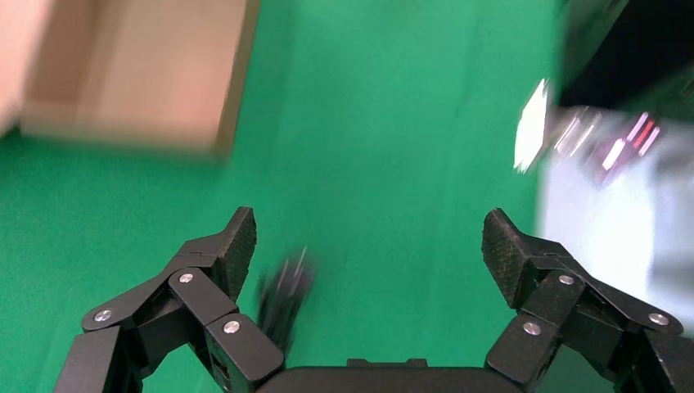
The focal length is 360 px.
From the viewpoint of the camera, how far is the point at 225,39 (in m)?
0.37

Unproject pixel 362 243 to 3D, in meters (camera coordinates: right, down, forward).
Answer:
(0.015, 0.042, 0.348)

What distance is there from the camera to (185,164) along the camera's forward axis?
0.35 m

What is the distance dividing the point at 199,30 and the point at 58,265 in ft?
0.88

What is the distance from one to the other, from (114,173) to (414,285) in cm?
31.2

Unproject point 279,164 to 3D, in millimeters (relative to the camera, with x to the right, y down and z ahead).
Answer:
(-68, -36, 354)

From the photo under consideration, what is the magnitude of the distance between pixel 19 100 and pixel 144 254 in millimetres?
169

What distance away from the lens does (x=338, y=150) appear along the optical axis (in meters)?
0.36

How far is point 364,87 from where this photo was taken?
0.37 meters

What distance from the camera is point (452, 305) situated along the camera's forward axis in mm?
344

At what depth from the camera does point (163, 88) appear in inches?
14.06

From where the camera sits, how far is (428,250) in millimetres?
350

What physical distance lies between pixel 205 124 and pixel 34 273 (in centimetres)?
21.0

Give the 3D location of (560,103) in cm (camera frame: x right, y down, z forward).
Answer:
(22.6, -10.4, 37.7)

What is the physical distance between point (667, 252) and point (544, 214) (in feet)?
0.44

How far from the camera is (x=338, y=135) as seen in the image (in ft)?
1.19

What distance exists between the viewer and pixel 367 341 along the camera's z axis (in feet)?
1.10

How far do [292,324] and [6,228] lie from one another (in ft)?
0.93
